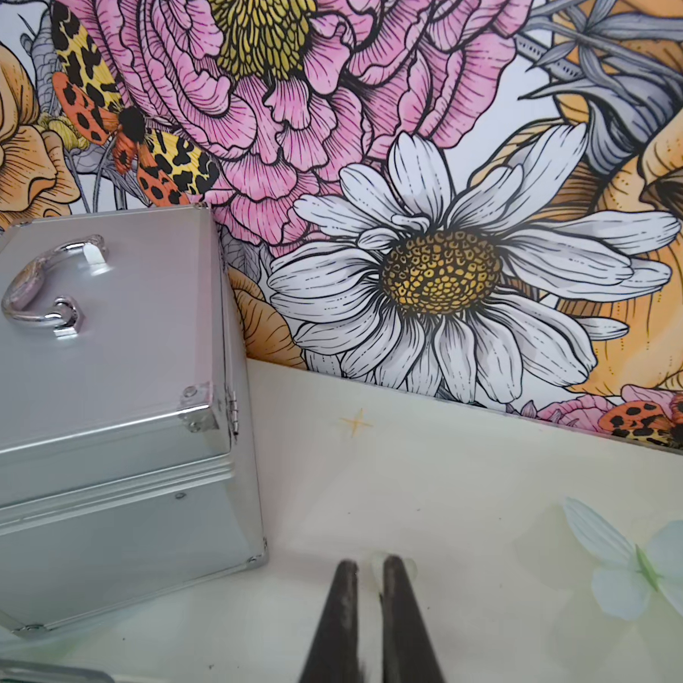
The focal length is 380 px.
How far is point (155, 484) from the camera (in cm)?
19.4
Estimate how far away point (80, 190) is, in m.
0.384
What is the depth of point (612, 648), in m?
0.249
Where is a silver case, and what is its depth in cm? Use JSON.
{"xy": [37, 384], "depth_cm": 18.5}
